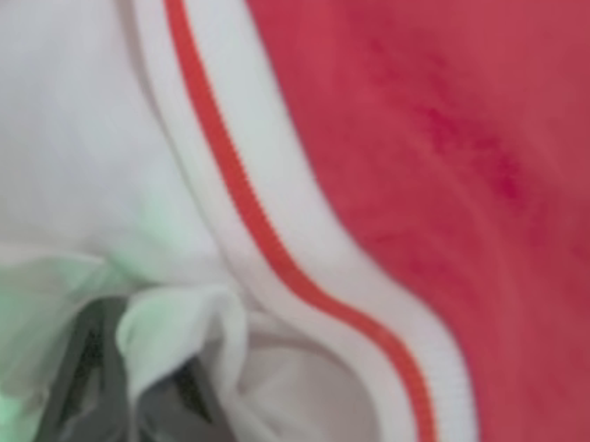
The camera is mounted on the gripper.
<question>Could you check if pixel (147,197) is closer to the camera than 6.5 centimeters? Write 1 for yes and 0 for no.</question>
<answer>0</answer>
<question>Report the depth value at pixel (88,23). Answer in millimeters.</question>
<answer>86 millimeters</answer>
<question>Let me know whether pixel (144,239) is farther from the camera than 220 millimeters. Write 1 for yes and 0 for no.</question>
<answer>0</answer>
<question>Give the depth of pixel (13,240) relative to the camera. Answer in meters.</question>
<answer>0.082 meters</answer>
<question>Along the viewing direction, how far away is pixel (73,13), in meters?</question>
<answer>0.085 meters</answer>
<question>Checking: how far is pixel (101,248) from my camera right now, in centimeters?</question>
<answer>8.9 centimeters</answer>
